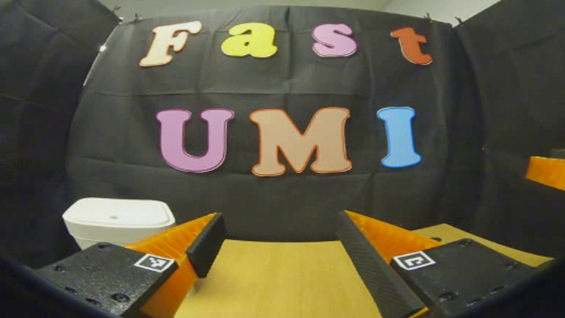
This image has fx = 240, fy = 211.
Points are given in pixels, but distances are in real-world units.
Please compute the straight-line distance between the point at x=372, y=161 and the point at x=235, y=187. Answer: roughly 18.6 inches
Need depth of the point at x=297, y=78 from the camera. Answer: That's 31.0 inches.
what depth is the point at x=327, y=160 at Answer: Estimated at 30.0 inches.
